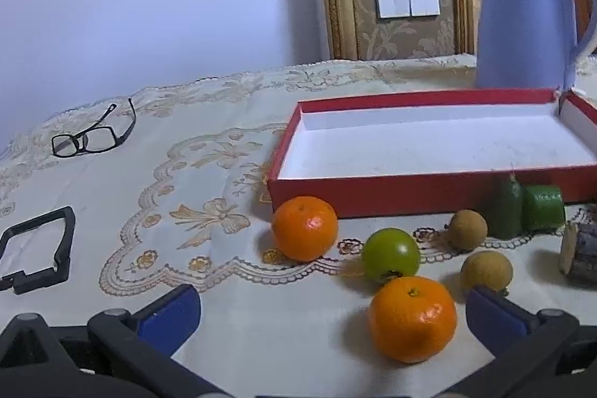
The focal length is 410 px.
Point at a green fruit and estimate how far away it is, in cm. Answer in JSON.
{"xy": [391, 254], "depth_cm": 22.1}
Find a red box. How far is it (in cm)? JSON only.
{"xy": [419, 151], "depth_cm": 37.9}
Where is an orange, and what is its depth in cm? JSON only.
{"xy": [413, 312], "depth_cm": 17.4}
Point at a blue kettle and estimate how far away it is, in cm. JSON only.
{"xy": [527, 29], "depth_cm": 44.8}
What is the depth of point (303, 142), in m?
0.422
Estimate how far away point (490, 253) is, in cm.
21.4
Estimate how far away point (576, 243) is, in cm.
20.3
